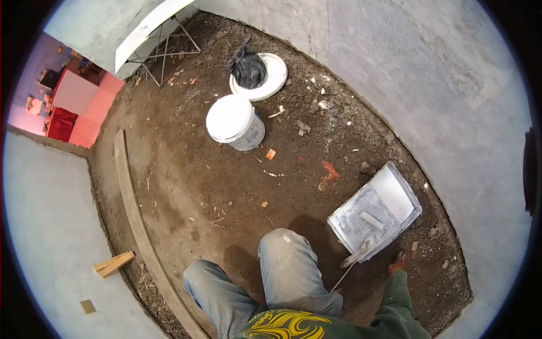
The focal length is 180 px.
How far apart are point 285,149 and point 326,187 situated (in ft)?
0.764

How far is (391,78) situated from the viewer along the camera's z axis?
15.06 inches

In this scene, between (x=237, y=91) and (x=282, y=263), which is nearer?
(x=282, y=263)

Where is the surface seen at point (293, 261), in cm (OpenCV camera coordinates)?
(5.7, 22.2, 38.5)

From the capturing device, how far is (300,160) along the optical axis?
0.717m

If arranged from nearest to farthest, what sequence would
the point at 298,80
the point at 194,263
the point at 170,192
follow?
1. the point at 194,263
2. the point at 298,80
3. the point at 170,192

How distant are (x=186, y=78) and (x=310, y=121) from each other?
0.814 meters

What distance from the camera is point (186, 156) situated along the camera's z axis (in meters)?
0.830

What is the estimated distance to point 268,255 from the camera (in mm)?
405

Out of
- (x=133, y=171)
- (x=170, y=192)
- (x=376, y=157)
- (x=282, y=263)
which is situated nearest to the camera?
(x=282, y=263)

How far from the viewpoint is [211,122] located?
0.595 metres

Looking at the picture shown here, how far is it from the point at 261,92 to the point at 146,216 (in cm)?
96.6

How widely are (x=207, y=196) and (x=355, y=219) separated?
66.4cm

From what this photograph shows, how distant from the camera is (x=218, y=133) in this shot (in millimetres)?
583

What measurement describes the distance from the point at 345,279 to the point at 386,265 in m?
0.208

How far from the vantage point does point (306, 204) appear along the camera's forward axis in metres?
0.690

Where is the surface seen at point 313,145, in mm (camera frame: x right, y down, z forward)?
(179, -108, 704)

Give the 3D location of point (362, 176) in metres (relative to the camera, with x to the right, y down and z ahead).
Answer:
(0.386, 0.024, 0.662)

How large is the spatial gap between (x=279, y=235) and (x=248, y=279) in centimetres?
47.3

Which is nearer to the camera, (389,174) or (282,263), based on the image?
(282,263)

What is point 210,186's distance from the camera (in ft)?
2.576

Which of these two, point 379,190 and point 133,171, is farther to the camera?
point 133,171

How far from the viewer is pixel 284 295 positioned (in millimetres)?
366
